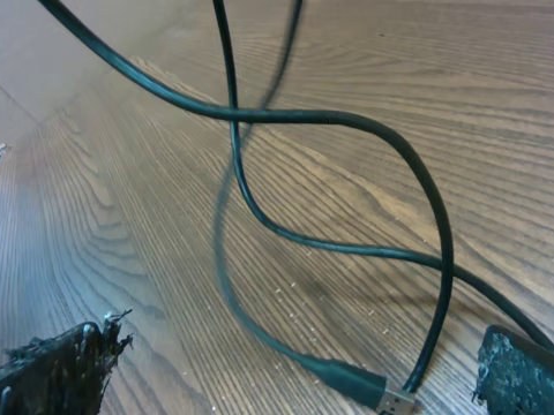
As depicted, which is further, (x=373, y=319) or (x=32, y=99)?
(x=32, y=99)

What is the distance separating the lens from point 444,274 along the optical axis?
18.7 cm

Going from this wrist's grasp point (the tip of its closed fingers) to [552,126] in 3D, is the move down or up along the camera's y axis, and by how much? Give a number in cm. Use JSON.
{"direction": "up", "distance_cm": 8.3}

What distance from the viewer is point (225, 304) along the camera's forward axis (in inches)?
9.72

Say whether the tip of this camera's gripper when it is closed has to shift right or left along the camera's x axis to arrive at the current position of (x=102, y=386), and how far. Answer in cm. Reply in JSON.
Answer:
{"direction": "left", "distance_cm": 4.7}

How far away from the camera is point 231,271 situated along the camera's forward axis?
0.26 m

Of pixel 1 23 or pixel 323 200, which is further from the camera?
pixel 1 23

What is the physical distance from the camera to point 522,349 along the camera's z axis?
2.96 inches

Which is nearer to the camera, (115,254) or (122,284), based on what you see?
(122,284)

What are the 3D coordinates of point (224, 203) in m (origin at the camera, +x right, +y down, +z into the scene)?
(-0.043, -0.003, 0.315)

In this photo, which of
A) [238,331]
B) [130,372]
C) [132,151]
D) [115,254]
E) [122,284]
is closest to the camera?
[238,331]

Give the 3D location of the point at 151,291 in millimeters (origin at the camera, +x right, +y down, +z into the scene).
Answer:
(-94, 63, 290)

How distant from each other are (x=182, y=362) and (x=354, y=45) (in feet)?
1.09

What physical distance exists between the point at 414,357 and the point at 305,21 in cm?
43.9

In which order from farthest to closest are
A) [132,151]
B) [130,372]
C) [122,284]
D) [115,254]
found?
[132,151]
[115,254]
[122,284]
[130,372]

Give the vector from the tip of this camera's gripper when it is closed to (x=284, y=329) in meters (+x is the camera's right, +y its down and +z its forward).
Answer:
(-0.001, 0.035, 0.121)

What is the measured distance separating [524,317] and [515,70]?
18.5 cm

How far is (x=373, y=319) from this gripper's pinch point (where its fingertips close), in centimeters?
11.1

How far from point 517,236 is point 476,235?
0.02 meters

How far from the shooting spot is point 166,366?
23.9 centimetres

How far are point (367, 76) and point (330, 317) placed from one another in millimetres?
228

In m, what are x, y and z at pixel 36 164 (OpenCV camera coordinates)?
(-0.373, -0.067, 0.602)

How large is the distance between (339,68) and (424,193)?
0.19 meters

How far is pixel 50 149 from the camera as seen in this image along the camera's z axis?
0.62 m

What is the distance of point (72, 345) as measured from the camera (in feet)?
0.26

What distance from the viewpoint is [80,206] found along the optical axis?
437mm

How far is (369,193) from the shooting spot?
24.8 centimetres
